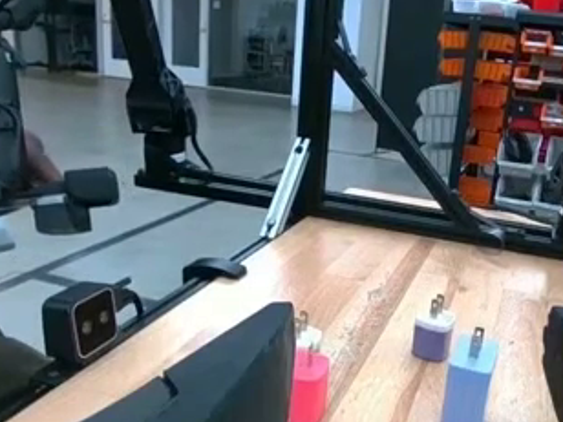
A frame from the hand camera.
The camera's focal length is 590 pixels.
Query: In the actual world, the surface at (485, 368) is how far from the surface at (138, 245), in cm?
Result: 246.4 cm
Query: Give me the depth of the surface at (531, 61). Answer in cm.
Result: 224.1 cm
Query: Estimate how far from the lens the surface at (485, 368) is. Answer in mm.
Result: 359 mm
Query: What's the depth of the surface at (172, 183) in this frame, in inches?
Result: 36.0 in
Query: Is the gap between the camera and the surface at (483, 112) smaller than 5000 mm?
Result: yep
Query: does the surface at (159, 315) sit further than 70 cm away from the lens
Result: nope
